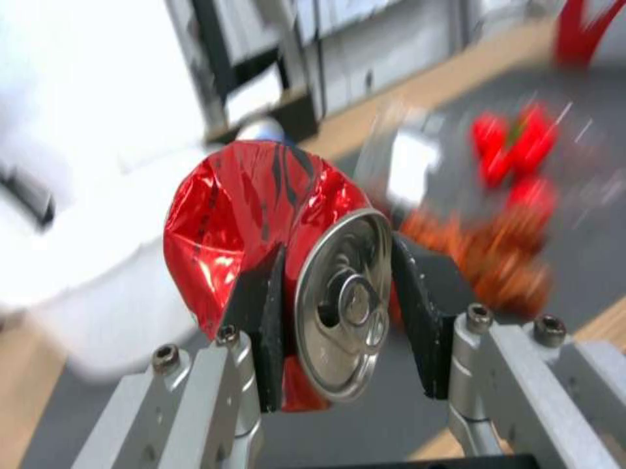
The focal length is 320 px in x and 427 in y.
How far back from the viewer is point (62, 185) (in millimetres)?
621

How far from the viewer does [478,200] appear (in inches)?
11.36

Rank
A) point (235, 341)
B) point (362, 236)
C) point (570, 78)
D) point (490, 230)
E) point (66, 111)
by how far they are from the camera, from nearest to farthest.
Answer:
point (235, 341)
point (362, 236)
point (490, 230)
point (570, 78)
point (66, 111)

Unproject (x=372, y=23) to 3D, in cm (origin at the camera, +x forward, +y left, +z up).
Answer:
(263.9, -49.4, 133.8)

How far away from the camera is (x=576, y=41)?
0.502 m

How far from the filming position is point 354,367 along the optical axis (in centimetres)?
11.3

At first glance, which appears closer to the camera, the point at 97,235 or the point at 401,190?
the point at 401,190

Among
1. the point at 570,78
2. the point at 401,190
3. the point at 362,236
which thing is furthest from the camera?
the point at 570,78

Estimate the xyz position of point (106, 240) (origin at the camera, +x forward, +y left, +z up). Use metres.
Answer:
(0.395, 0.258, -0.004)

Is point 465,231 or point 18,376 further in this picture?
point 18,376

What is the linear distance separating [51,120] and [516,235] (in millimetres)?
747

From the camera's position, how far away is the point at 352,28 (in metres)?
2.611

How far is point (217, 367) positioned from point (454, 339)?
5.8cm

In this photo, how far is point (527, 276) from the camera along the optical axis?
20.3cm

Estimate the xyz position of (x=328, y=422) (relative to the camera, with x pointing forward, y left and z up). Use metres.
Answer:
(0.202, -0.010, -0.089)

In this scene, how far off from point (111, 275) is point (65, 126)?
1.669 feet

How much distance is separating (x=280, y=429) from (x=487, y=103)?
0.506 m

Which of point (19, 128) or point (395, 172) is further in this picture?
point (19, 128)

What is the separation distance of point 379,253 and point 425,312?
31mm

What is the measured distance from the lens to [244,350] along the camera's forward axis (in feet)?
0.258

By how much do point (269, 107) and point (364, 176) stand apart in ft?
1.175

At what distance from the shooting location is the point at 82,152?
2.019ft

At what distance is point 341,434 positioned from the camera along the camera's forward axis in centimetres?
19.4
